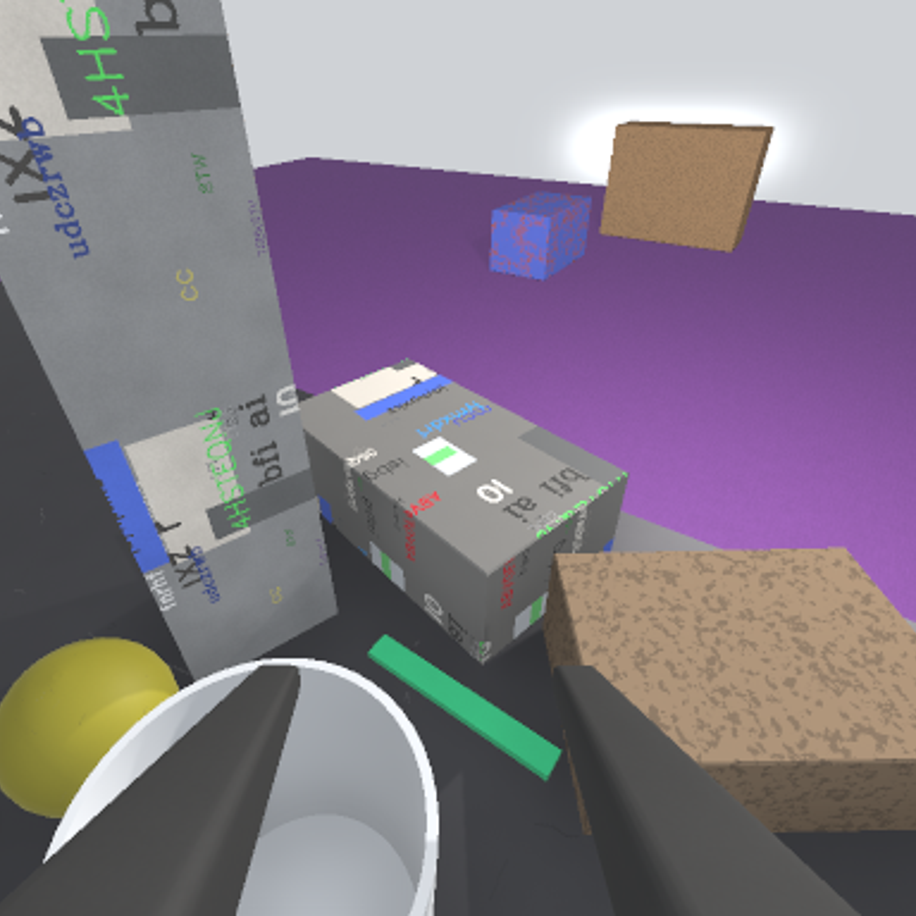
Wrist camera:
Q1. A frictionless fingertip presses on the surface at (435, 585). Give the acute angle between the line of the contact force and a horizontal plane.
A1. 0 degrees.

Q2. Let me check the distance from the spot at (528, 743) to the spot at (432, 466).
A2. 12.1 centimetres.

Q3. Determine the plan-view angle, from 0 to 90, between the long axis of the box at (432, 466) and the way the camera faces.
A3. 43 degrees.

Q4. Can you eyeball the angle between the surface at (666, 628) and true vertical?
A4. 90 degrees.

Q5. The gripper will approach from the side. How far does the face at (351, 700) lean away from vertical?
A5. 3 degrees.

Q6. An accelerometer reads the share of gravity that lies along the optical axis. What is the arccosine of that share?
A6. 54 degrees.

